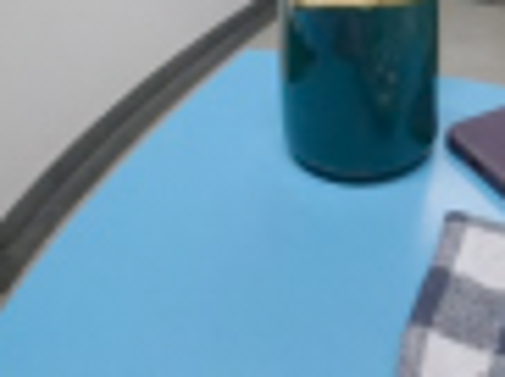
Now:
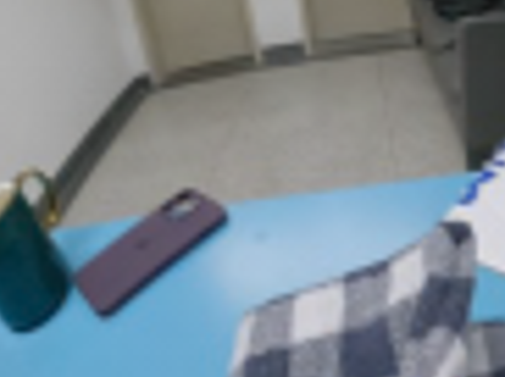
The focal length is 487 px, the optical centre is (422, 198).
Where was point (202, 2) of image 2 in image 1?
out of view
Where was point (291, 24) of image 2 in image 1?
out of view
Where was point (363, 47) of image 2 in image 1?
out of view
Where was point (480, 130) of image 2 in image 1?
out of view
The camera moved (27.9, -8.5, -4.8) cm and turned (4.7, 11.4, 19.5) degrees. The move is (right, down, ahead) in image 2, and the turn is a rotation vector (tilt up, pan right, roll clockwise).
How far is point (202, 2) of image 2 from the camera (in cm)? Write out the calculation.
In image 1: out of view, so can't triangulate
Depth ≈ 324.3 cm
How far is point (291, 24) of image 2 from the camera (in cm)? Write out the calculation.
In image 1: out of view, so can't triangulate
Depth ≈ 332.5 cm
